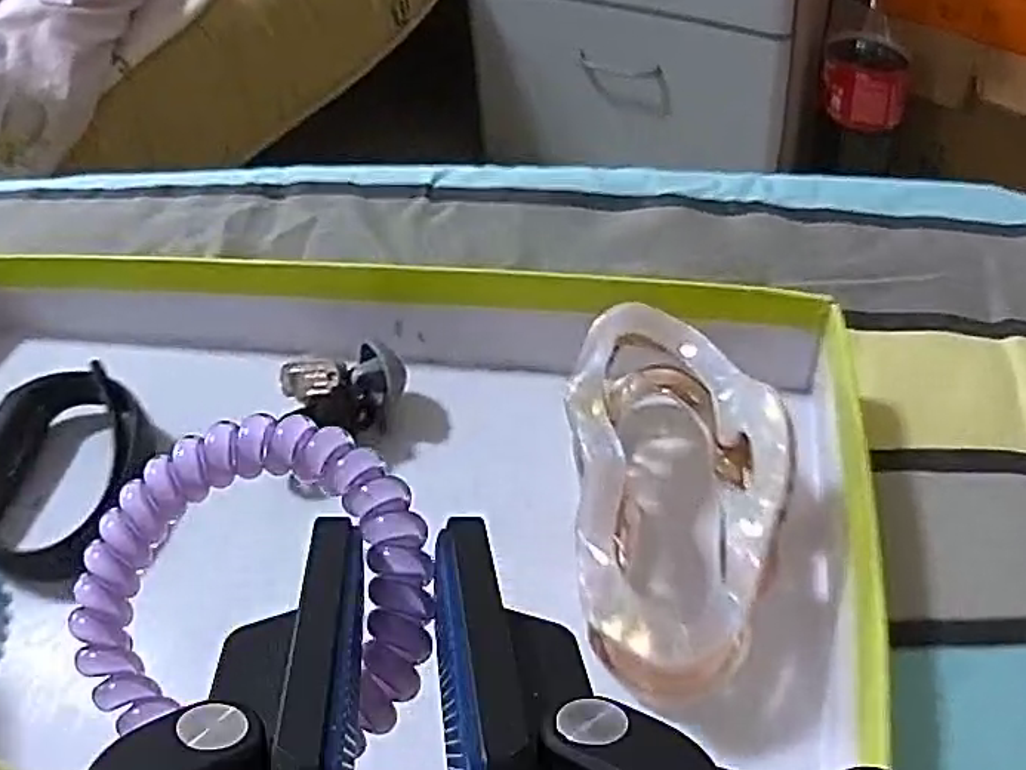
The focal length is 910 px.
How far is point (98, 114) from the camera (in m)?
0.729
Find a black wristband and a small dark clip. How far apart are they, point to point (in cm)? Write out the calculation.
Black wristband: at (46, 458), depth ≈ 25.7 cm
Small dark clip: at (353, 378), depth ≈ 24.3 cm
Gap in the image plane ≈ 9.6 cm
Depth gap = 25.7 − 24.3 = 1.4 cm
Distance = √(gap in the image plane² + depth gap²) = √(9.6² + 1.4²) = 9.7 cm
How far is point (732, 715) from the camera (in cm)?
17.6
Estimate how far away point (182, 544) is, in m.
0.230
